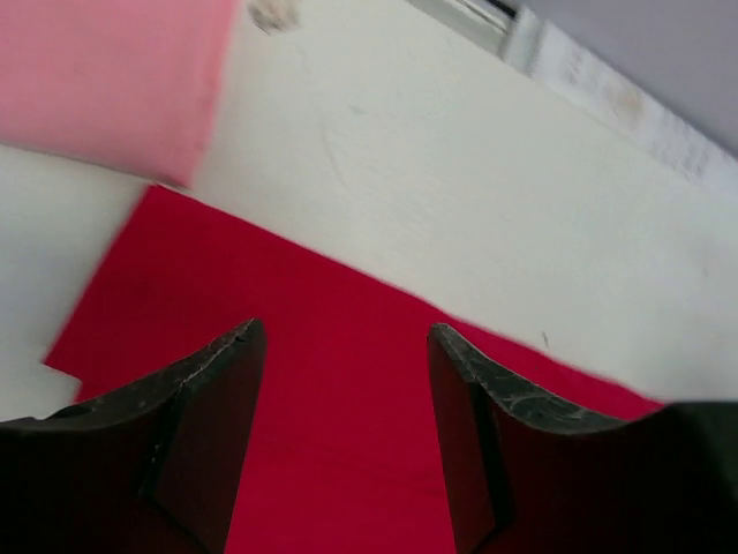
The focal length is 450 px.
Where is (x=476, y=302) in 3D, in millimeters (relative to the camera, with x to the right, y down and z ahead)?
(75, 14, 293)

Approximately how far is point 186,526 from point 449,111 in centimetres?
27.2

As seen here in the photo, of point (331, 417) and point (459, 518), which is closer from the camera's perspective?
point (459, 518)

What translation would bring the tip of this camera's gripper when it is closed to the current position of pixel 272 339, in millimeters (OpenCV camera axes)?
(-42, 15, 96)

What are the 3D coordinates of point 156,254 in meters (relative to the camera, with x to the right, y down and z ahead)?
(-0.102, -0.013, 0.226)

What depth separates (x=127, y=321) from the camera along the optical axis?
0.221m

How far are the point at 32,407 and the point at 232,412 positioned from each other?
0.505 feet

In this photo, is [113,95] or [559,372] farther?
[559,372]

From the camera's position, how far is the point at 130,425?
6.7 centimetres

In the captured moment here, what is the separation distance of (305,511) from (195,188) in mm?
186

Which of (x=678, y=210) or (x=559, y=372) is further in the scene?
(x=678, y=210)

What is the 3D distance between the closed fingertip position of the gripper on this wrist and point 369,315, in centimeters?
11.6

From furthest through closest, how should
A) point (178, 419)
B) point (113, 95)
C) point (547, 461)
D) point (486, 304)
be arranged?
point (486, 304)
point (113, 95)
point (178, 419)
point (547, 461)

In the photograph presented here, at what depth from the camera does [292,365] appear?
24.9cm

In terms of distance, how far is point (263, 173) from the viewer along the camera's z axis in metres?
0.248

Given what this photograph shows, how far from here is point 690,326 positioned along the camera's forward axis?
1.182 feet

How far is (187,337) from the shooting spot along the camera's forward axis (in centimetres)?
23.1

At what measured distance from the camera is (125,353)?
220 mm

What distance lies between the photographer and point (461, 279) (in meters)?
0.289

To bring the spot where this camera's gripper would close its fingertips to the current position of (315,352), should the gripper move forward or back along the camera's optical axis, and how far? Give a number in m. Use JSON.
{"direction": "forward", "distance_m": 0.104}

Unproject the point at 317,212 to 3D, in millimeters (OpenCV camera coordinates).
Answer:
(-24, -39, 258)

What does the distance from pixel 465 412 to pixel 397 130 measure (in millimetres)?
218

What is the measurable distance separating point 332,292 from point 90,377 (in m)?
0.128

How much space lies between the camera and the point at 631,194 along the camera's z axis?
13.48 inches

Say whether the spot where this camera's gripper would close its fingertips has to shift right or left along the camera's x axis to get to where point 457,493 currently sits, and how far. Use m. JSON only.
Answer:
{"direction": "right", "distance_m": 0.028}

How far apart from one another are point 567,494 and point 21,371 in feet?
0.784

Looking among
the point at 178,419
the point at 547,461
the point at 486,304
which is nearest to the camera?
the point at 547,461
